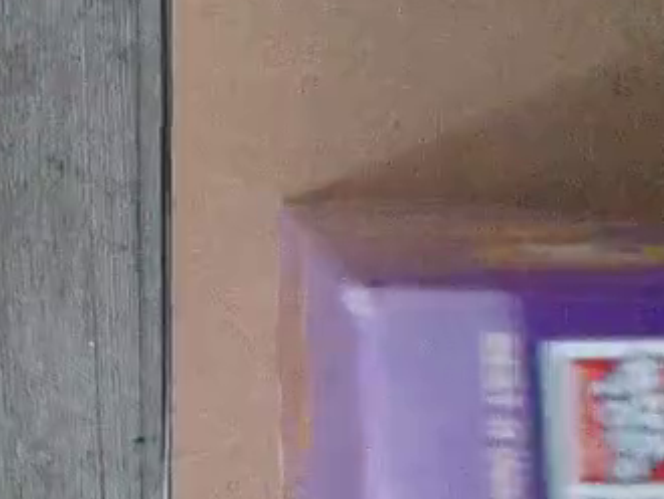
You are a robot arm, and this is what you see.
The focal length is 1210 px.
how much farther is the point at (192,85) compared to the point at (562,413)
7.7 inches
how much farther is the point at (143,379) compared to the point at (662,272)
10.4 inches
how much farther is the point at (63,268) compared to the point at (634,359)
10.5 inches
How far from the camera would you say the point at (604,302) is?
3.9 inches
